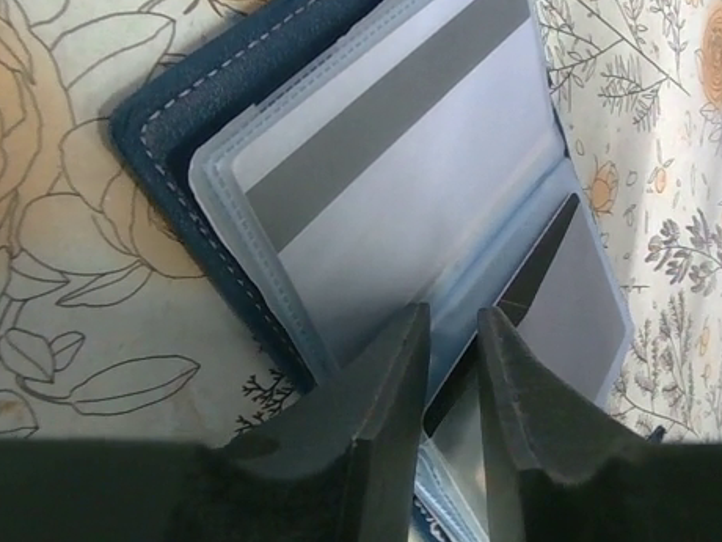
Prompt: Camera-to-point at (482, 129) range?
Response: 15.7 cm

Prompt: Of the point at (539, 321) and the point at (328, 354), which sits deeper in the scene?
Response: the point at (539, 321)

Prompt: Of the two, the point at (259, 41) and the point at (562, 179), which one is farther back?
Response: the point at (562, 179)

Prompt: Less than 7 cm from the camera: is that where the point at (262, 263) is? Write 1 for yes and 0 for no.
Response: 0

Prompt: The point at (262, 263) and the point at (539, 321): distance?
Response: 8.9 cm

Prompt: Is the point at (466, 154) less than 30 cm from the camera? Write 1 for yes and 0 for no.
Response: 1

